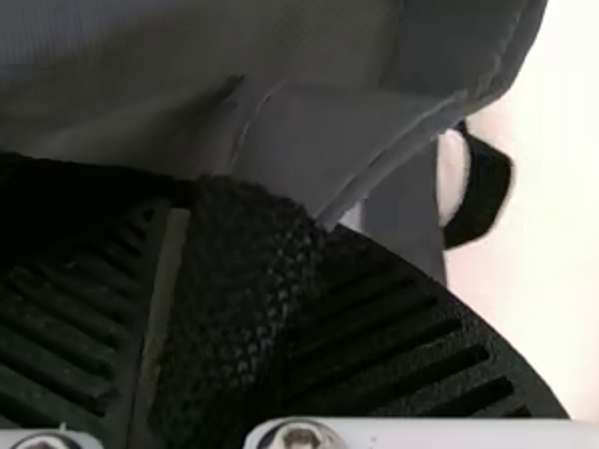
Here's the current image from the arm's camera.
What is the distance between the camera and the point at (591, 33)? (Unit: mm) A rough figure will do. 438
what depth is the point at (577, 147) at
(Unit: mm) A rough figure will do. 424
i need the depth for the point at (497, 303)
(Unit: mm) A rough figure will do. 397
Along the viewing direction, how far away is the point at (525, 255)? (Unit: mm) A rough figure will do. 406
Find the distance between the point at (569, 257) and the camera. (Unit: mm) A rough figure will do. 413
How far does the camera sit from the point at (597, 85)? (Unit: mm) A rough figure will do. 434
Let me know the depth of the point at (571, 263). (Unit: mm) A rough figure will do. 413
